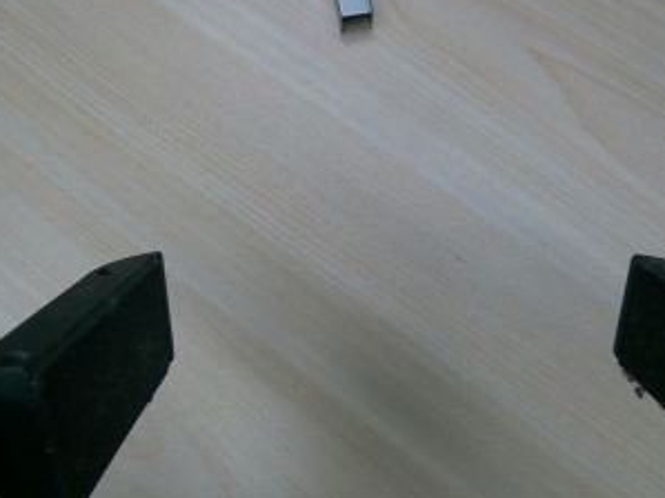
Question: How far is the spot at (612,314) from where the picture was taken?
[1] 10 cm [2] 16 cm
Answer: [2] 16 cm

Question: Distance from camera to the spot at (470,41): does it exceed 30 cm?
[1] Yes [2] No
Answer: [2] No

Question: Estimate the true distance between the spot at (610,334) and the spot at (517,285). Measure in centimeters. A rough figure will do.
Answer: 3 cm

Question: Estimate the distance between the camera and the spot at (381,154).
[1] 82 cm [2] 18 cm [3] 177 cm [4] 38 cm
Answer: [2] 18 cm

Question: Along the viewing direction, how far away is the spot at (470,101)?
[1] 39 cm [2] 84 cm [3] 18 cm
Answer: [3] 18 cm

